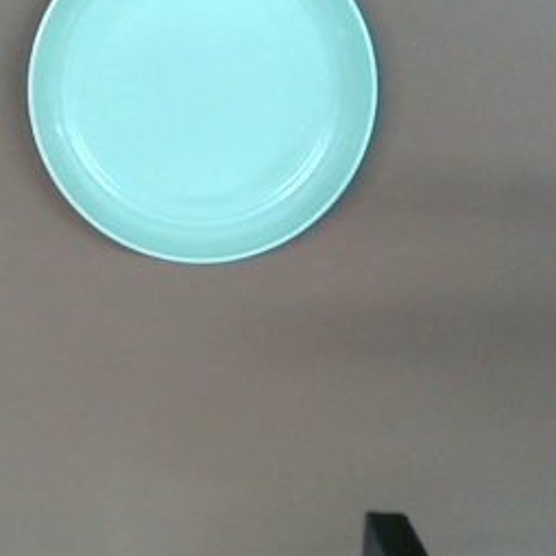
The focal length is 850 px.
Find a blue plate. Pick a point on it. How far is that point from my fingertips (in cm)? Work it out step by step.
Where the fingertips would meet: pixel (122, 530), depth ≈ 16.4 cm
Blue plate: pixel (203, 73), depth ≈ 49.5 cm
Forward = object depth - fingertip depth = 49.5 - 16.4 = 33.1 cm
Right of the fingertips ≈ 2.6 cm
Down from the fingertips ≈ -14.8 cm
Straight-line distance = √(forward² + right² + down²) = √(33.1² + 2.6² + (-14.8)²) = 36.4 cm
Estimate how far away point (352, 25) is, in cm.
47.1
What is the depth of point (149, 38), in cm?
48.9
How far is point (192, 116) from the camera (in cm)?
50.2
